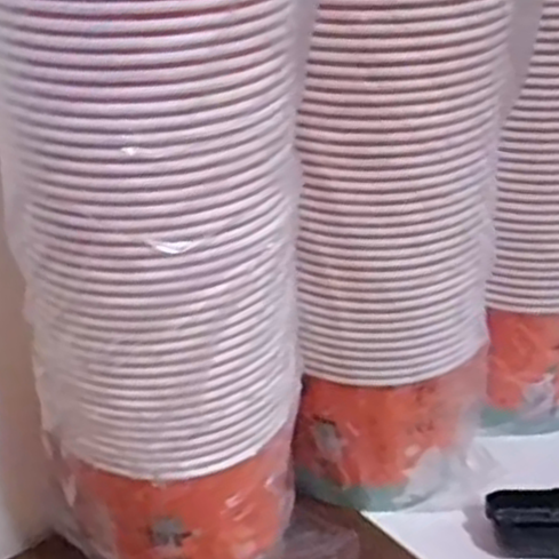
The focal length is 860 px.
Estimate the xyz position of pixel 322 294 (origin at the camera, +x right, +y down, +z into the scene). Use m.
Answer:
(0.029, 0.010, 0.580)

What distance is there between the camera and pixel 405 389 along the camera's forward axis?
24.45 inches

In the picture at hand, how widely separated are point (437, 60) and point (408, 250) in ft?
0.408

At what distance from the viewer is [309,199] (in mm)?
549

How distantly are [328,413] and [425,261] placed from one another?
143 millimetres

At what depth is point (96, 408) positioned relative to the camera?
50.2 centimetres

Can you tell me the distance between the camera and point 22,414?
61.8 centimetres

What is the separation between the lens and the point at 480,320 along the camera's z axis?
0.639m

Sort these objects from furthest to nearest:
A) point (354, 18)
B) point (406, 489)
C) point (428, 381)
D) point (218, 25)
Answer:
point (406, 489) > point (428, 381) > point (354, 18) > point (218, 25)

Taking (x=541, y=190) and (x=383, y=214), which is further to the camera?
(x=541, y=190)

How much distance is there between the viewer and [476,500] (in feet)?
2.250

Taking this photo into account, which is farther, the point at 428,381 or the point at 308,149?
the point at 428,381

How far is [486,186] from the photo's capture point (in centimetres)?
58.2

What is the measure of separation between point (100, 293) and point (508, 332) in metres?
0.366

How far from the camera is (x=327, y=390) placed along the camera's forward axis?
0.632 m

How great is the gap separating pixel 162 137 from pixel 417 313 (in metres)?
0.247

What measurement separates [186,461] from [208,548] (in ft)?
0.273

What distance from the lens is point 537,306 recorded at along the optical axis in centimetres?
69.3

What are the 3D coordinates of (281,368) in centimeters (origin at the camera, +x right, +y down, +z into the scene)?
(0.1, 5.7, 55.2)

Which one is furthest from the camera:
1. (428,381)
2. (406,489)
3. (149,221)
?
(406,489)

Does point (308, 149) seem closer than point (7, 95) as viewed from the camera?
No

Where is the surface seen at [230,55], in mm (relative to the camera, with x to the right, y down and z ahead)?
(-23, -106, 406)

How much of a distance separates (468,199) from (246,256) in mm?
170
